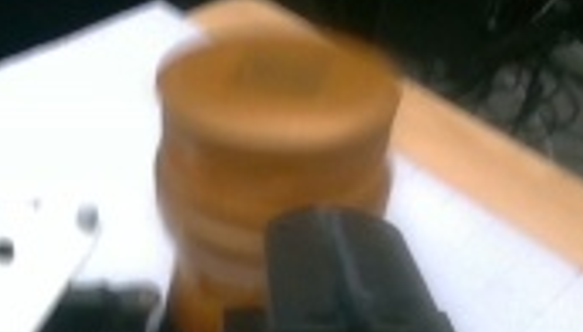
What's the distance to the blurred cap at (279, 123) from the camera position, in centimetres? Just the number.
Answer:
11.1
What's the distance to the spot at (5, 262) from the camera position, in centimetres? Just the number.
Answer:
16.5
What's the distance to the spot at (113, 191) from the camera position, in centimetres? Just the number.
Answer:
44.9
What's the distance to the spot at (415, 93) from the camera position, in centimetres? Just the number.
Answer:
58.7
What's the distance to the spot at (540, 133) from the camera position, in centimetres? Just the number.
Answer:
167.5
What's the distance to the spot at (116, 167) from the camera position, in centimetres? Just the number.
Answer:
46.6
